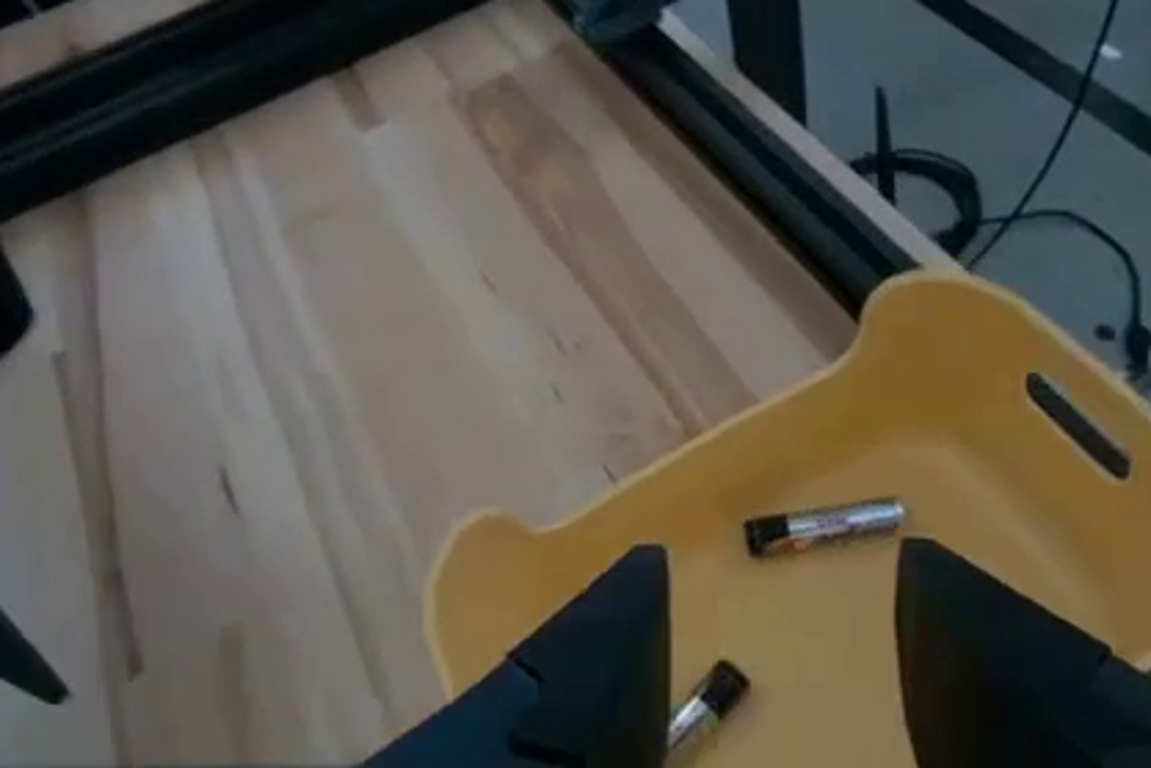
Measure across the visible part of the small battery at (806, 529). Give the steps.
Physical size ≈ 4.2 cm
Opposite edges: (746, 539), (904, 515)
Size in pixels = √((904 - 746)² + (539 - 515)²) = 160 px
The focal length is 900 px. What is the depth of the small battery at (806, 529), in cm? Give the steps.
Distance from the camera = focal length × physical size / size in pixels = 900 × 4.2 / 160 = 23.6 cm
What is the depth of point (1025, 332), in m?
0.207
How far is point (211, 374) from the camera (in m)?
0.321
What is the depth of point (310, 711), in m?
0.244
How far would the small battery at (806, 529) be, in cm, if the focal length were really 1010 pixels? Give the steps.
Distance from the camera = focal length × physical size / size in pixels = 1010 × 4.2 / 160 = 26.5 cm
